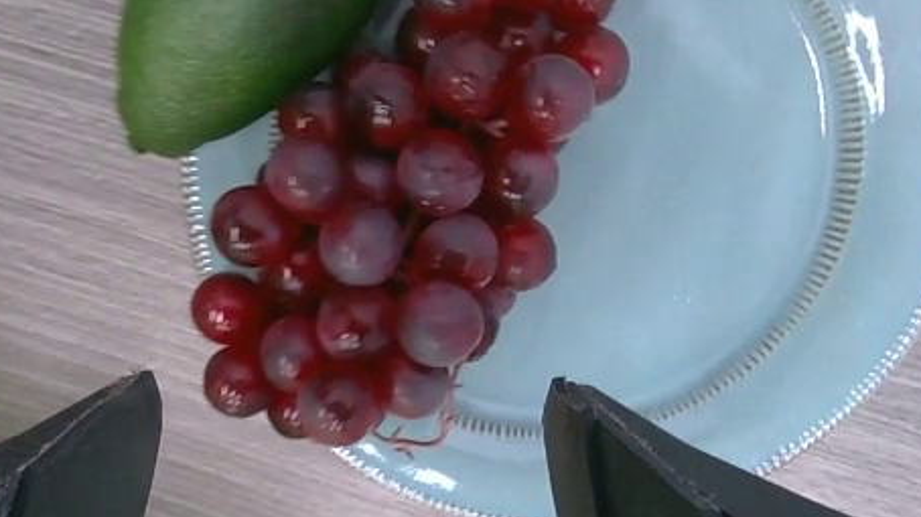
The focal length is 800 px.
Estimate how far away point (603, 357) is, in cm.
24.1
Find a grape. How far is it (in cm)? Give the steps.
Location: (416, 165)
Edge pixels: (408, 141), (471, 204)
Size in pixels = √((471 − 408)² + (204 − 141)²) = 89 px
Physical size ≈ 2.1 cm
Depth = focal length × physical size / size in pixels = 800 × 2.1 / 89 = 18.9 cm
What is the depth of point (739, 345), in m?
0.231
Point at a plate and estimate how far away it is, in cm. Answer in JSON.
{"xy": [794, 165], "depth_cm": 22.1}
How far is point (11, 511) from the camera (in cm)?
8.9
